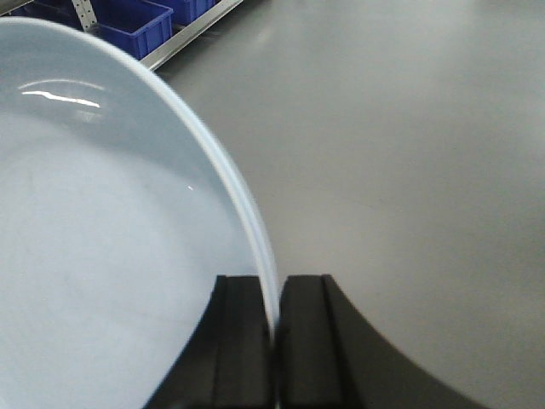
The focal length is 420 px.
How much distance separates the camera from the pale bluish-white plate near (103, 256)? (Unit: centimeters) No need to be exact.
15 cm

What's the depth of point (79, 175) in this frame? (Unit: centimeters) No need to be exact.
15 cm

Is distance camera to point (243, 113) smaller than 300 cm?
Yes

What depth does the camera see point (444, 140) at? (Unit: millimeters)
1581 mm

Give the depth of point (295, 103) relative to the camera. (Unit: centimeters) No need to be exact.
172 cm

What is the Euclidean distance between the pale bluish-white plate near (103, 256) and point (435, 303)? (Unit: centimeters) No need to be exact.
127 cm

